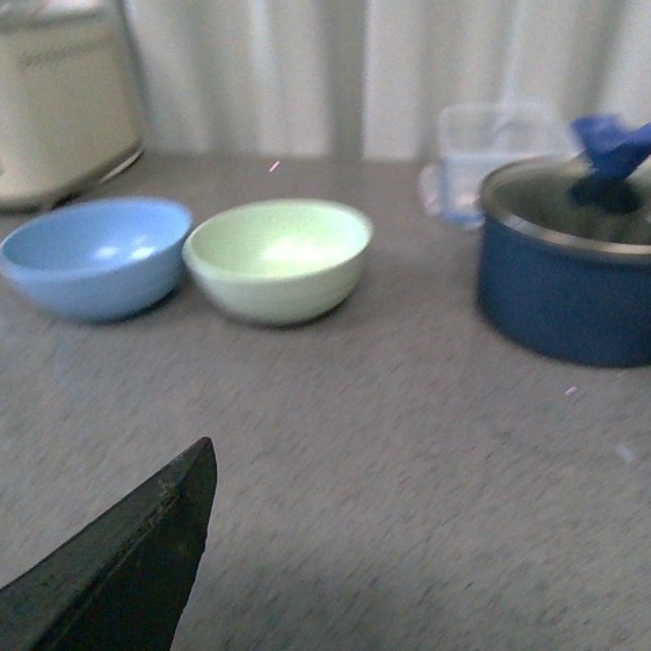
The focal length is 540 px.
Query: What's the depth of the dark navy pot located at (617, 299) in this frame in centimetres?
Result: 32.0
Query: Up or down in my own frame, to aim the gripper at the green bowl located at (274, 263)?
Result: down
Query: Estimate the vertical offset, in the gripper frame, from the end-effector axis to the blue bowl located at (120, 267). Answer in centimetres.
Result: down: 7.5
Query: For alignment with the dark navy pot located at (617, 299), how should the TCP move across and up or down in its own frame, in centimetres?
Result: right: 13.2 / down: 7.3
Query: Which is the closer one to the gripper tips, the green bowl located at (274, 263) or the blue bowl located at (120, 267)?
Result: blue bowl
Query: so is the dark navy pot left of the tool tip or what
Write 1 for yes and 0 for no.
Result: 0
